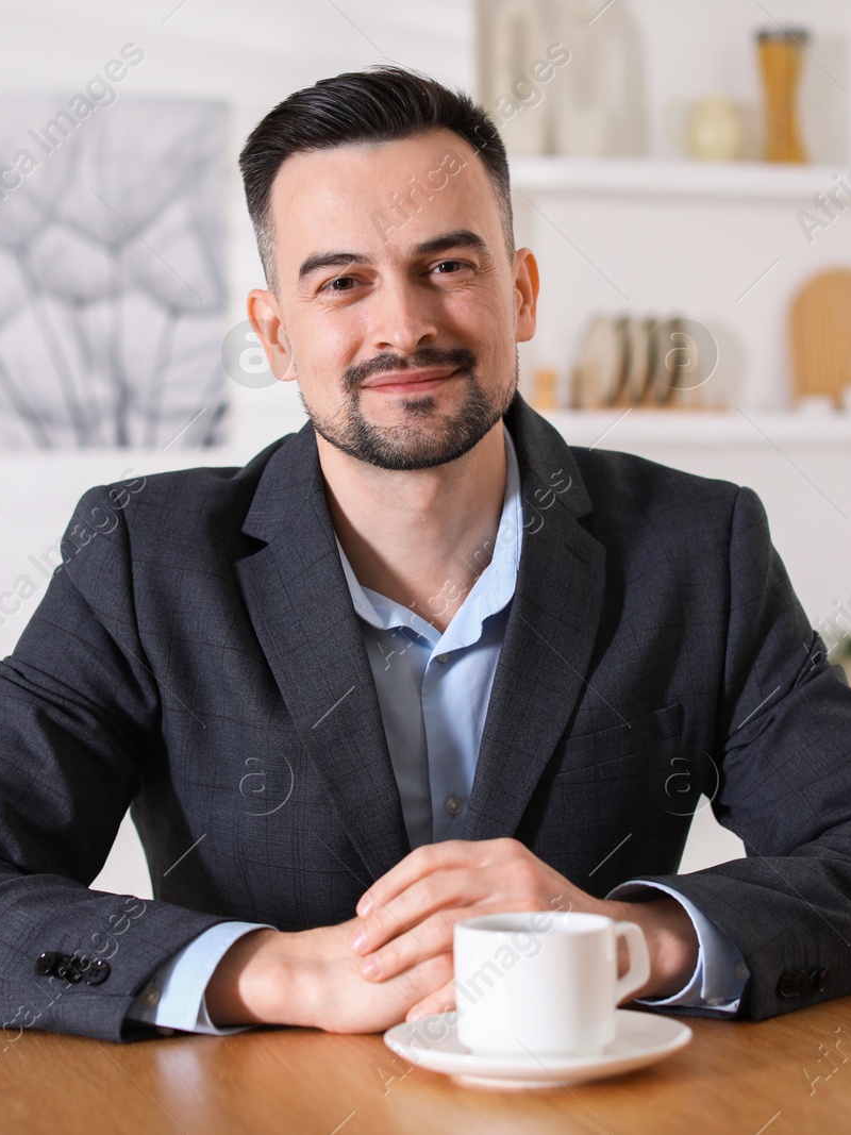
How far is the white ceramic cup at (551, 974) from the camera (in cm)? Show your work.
Opposite edges: (454, 978), (648, 978)
True size ~ 12.9 cm
Apparent size = 648 - 454 = 194 px
Focal length ~ 1370 px
Distance from the camera = focal length * true size / apparent size = 1370 * 12.9 / 194 = 91.1 cm
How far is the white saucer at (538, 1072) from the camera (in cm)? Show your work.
Opposite edges: (385, 1045), (690, 1041)
True size ~ 20.0 cm
Apparent size = sqrt((690 - 385)**2 + (1045 - 1041)**2) = 305 px
Distance from the camera = focal length * true size / apparent size = 1370 * 20.0 / 305 = 89.8 cm
